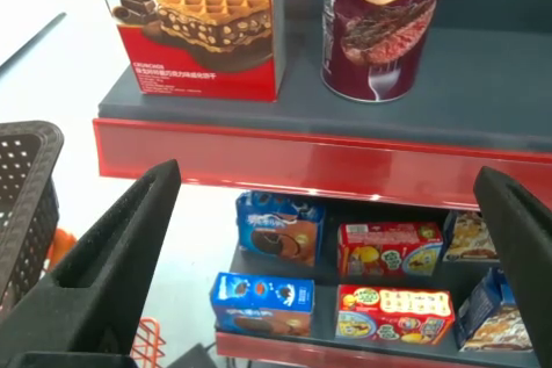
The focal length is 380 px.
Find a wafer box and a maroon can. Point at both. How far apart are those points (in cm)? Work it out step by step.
Wafer box: pixel (200, 30), depth ≈ 21.4 cm
Maroon can: pixel (378, 15), depth ≈ 20.5 cm
Gap across the image ≈ 9.9 cm
Depth gap = 21.4 − 20.5 = 0.9 cm
Distance = √(gap across the image² + depth gap²) = √(9.9² + 0.9²) = 9.9 cm
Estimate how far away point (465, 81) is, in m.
0.258
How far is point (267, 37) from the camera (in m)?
0.215
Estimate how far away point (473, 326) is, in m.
0.464
